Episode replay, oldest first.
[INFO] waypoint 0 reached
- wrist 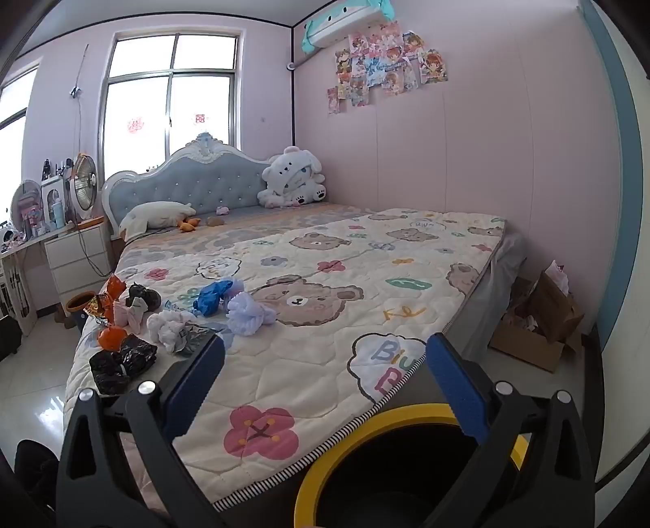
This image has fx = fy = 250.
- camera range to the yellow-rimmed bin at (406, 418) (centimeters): 25.3
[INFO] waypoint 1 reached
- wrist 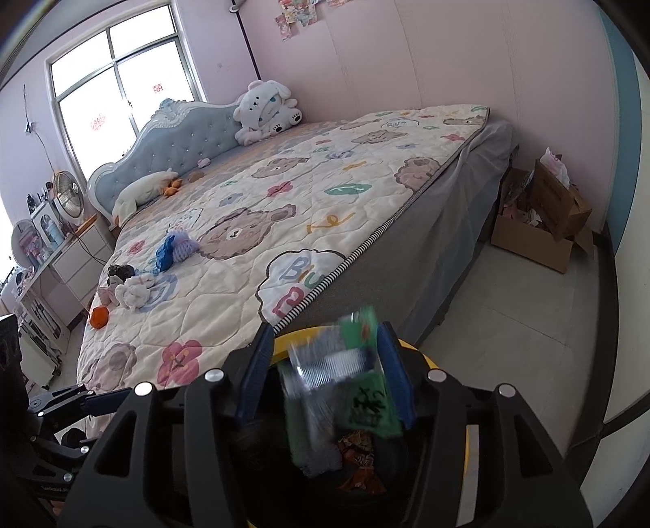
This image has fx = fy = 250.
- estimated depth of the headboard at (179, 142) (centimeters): 179.3
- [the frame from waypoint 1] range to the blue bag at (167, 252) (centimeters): 45.7
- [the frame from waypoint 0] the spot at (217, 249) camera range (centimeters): 90.0
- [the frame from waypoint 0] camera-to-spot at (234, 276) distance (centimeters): 63.8
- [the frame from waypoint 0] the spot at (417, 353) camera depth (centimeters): 33.9
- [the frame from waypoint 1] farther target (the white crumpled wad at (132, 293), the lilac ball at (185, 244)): lilac ball
